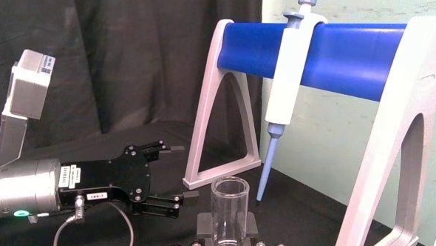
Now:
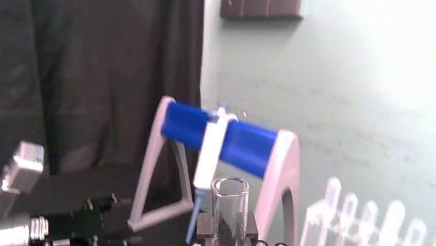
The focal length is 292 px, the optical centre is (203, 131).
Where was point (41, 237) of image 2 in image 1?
[72, 188]
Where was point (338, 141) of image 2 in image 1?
out of view
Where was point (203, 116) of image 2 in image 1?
[275, 27]
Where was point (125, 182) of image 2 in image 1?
[179, 139]
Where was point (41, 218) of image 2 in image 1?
[73, 166]
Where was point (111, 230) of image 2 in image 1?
[165, 189]
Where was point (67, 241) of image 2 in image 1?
[104, 194]
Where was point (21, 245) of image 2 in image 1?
[46, 196]
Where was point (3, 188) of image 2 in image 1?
[5, 113]
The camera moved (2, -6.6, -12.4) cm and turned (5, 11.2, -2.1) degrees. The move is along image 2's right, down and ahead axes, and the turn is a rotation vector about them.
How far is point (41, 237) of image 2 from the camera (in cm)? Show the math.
Match in image 1: (72, 188)
Lens distortion: small
With the camera's turn undone = (72, 188) rotated by (-5, -11.2, 2.1) degrees = (-11, 217)
Shift in x = -11 - 41 = -52 px
Pixels from centre = -11 - 203 = -214 px
Depth = (focal length * move right - pixels from centre * move ahead) / shift = (292 * 2 - (-214) * (-12.4)) / (-52) = (584 - 2653.6) / (-52) = -2069.6 / (-52) = 39.8 cm
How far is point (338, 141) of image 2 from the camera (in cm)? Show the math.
Match in image 1: out of view, so can't triangulate
Estimated depth ≈ 73.8 cm
